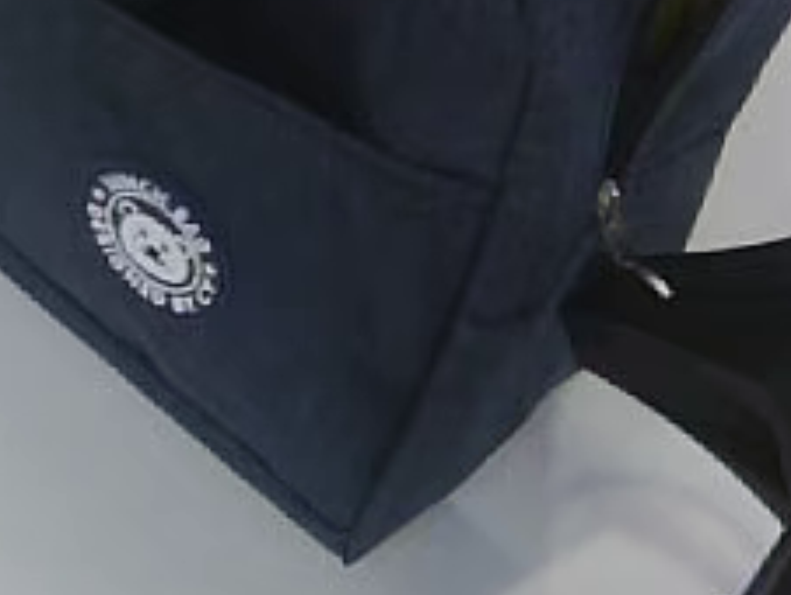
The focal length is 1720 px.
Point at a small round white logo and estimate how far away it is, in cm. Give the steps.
Pixel: (155, 243)
Endpoints: (96, 185), (212, 301)
Span in the image = √((212 − 96)² + (301 − 185)²) = 164 px
Physical span ≈ 3.4 cm
Depth = focal length × physical span ÷ span in the image = 1720 × 3.4 ÷ 164 = 35.7 cm
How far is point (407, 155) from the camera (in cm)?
30.2
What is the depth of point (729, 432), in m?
0.315
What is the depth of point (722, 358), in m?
0.306
